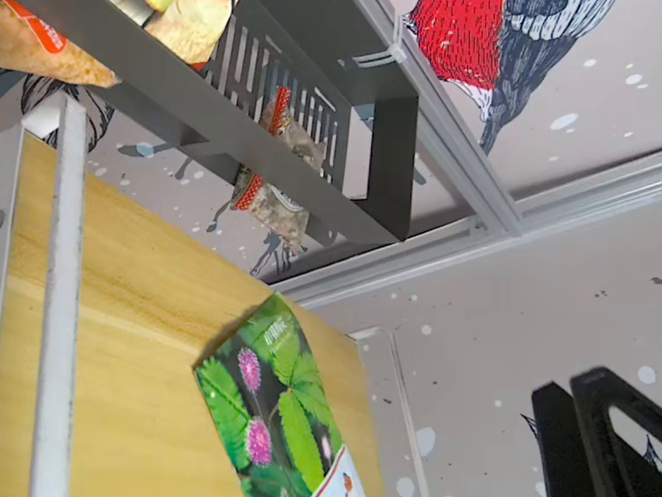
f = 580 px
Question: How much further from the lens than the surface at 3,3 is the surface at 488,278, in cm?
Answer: 68.0 centimeters

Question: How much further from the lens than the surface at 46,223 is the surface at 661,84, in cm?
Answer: 51.2 centimeters

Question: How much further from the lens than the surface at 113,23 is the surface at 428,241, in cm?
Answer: 68.5 centimeters

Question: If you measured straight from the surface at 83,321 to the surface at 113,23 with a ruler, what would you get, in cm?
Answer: 10.7 centimeters

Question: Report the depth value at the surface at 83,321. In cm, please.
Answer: 18.6 centimeters

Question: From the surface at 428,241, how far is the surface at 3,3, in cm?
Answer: 74.3 centimeters

